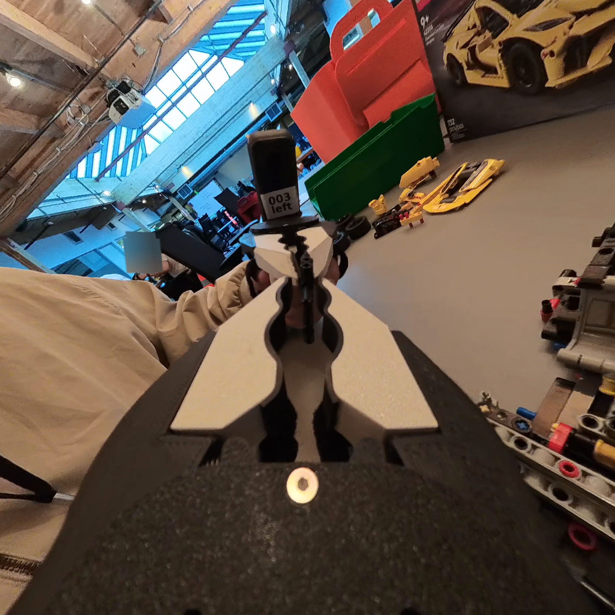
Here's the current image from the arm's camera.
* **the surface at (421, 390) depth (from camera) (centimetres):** 7.3
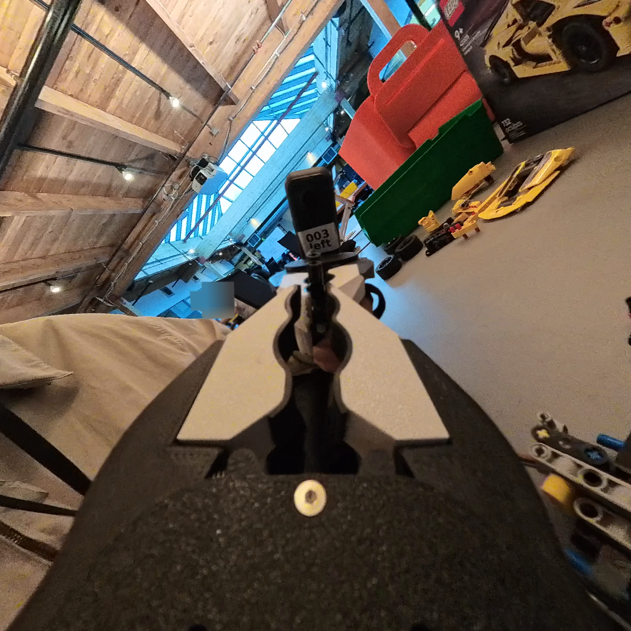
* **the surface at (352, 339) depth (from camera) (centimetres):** 9.4
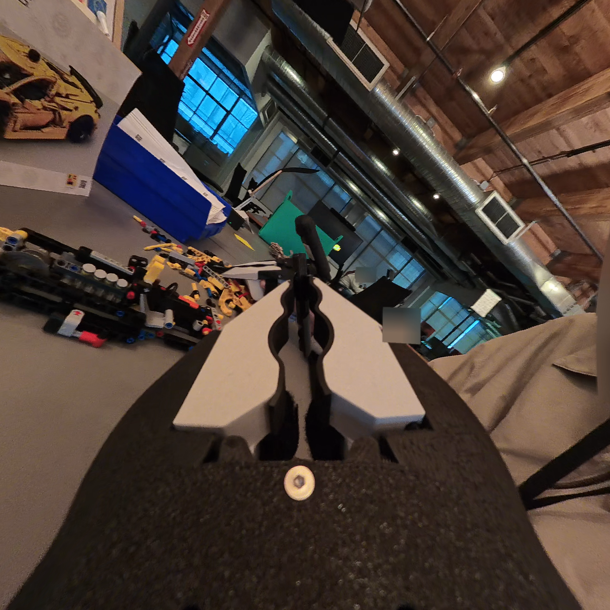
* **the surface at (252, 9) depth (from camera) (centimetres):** 414.9
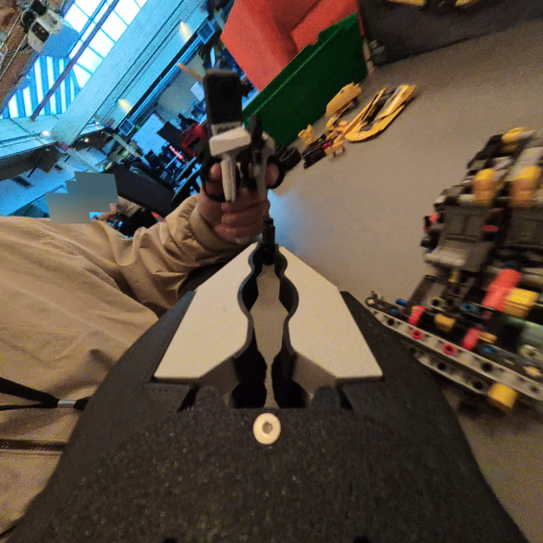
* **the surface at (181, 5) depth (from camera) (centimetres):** 461.5
